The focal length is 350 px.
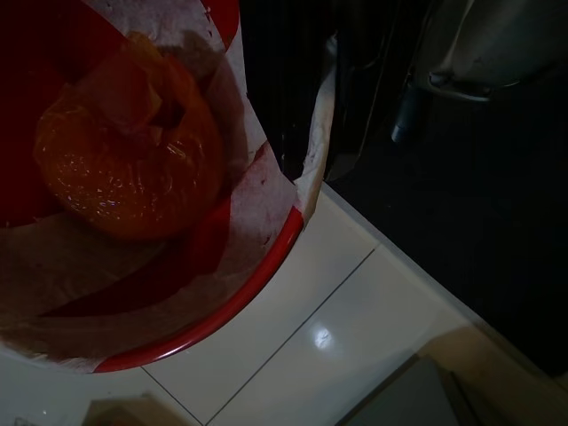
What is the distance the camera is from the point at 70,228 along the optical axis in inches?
7.36

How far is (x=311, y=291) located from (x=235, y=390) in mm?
292

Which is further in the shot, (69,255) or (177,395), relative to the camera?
(177,395)

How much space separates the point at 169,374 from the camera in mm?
803

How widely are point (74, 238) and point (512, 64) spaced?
268 millimetres

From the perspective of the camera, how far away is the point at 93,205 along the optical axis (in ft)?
0.500

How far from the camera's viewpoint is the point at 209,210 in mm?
181

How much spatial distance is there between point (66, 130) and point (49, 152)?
1.2cm

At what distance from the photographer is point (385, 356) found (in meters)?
0.707

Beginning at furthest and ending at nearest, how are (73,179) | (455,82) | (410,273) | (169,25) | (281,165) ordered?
(410,273) → (455,82) → (169,25) → (73,179) → (281,165)

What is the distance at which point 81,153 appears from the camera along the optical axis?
0.148 meters

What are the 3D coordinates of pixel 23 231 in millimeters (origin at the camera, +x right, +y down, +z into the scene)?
(-135, 6, 181)

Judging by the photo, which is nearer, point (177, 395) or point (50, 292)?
point (50, 292)

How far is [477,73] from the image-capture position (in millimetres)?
221

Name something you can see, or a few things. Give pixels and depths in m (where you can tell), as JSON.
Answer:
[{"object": "orange bag", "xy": [125, 169], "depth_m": 0.152}, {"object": "red basin", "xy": [197, 246]}]

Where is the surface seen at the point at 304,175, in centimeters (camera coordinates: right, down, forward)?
(0.5, -1.0, 7.9)

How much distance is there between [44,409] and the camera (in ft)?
2.829

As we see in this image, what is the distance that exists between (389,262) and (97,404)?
0.765 m
